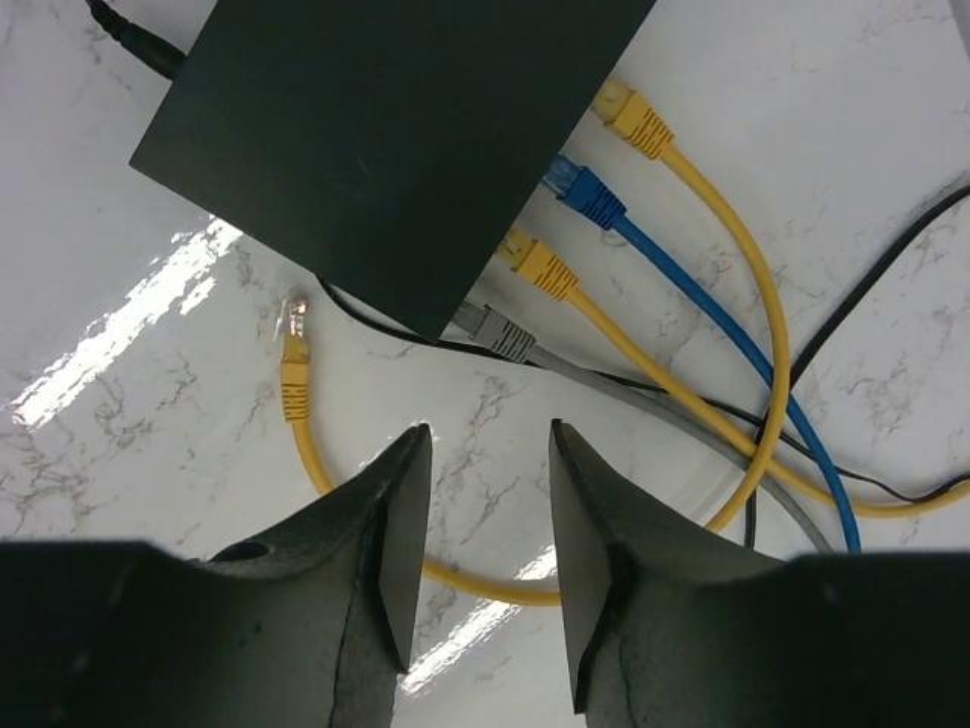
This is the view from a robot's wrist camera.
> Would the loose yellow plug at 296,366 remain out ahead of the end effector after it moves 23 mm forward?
yes
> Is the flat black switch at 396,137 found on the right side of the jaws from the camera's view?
no
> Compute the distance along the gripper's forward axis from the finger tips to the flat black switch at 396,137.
0.074 m.
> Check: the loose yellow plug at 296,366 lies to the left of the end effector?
yes
